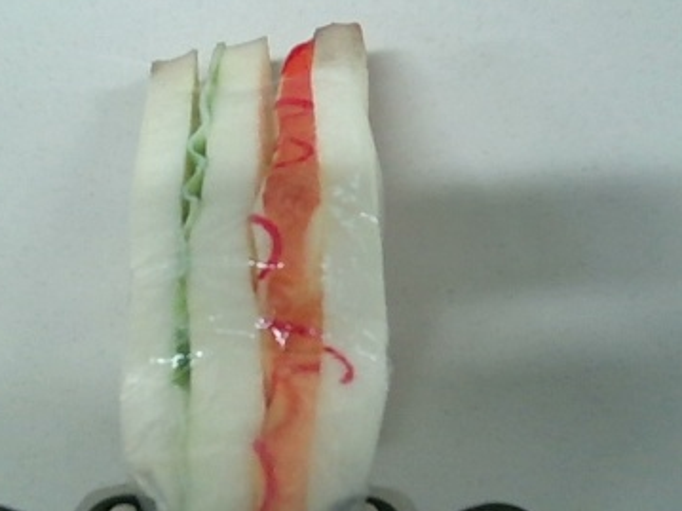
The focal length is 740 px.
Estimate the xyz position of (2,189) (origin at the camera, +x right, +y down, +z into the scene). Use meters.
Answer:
(-0.099, -0.019, 0.210)

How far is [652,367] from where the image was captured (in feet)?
0.70

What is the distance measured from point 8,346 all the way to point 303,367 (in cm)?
14.2

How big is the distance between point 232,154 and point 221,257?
0.073 feet

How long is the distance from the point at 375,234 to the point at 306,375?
2.7 centimetres

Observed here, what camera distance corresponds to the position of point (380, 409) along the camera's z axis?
11.7cm

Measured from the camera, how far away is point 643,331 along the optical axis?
0.21 m

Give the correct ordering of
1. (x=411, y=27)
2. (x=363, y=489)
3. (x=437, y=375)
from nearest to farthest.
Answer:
(x=363, y=489), (x=411, y=27), (x=437, y=375)

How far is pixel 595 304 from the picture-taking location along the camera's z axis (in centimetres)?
21.1

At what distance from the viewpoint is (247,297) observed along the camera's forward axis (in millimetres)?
122

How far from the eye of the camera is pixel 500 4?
193mm

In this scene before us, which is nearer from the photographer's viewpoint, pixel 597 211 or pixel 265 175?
pixel 265 175

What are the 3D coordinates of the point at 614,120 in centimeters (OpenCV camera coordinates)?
(7.4, -3.6, 19.9)

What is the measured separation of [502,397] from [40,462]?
0.470 feet

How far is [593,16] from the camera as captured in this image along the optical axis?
193mm

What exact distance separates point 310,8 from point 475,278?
3.45 inches

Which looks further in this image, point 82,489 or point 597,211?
point 82,489

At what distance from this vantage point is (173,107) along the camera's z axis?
0.15m

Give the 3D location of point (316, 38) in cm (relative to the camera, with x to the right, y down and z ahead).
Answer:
(-0.5, -4.6, 15.4)

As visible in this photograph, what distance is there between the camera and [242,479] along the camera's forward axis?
0.11 meters

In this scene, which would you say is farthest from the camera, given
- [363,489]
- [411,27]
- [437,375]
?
[437,375]

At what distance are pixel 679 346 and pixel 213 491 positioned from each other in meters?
0.15

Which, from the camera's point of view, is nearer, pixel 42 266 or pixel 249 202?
pixel 249 202
